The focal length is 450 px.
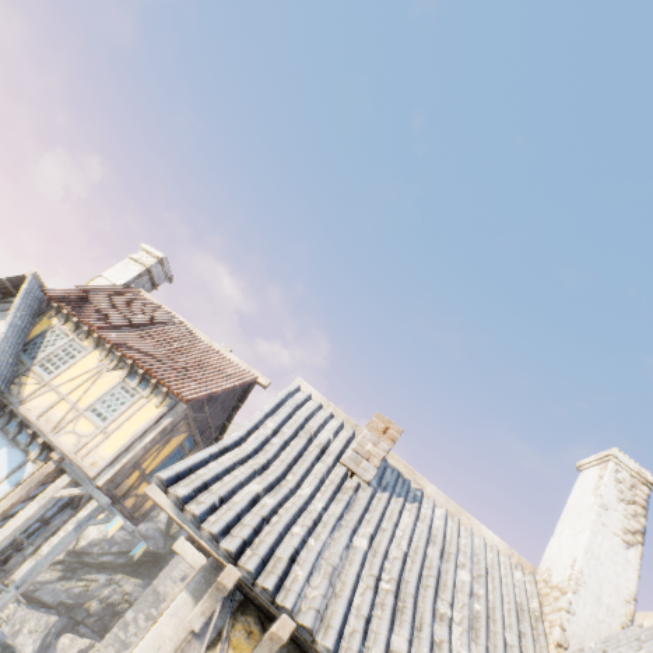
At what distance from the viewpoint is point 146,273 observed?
19.2 metres

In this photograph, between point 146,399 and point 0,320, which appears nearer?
point 146,399

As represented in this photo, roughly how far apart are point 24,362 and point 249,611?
42.0 ft

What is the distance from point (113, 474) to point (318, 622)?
32.6 ft

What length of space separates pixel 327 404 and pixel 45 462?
9.48m

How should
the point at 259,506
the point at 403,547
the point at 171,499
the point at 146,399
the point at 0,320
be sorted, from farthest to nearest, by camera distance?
the point at 0,320 → the point at 146,399 → the point at 403,547 → the point at 259,506 → the point at 171,499

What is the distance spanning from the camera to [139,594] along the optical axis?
135 feet

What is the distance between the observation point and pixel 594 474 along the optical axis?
7.72 meters

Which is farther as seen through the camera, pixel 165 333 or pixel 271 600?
pixel 165 333

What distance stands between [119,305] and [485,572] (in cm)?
1501

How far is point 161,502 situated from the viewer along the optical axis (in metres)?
4.43

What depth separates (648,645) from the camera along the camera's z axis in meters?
5.18

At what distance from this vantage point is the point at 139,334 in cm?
1576

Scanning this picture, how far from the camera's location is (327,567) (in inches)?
188

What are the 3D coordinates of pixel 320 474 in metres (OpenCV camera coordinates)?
(-0.07, 2.04, 6.16)

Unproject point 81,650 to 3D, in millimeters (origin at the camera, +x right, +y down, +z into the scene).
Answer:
(-20091, 26799, 37851)

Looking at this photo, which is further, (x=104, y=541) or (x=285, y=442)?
(x=104, y=541)

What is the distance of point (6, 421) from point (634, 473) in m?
15.6

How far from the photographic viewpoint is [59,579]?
38927 mm

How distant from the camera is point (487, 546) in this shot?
7.19m

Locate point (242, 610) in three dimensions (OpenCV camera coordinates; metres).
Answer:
(-0.81, 2.78, 4.42)

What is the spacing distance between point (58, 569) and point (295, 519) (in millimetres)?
44939

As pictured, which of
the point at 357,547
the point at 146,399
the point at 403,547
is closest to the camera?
the point at 357,547
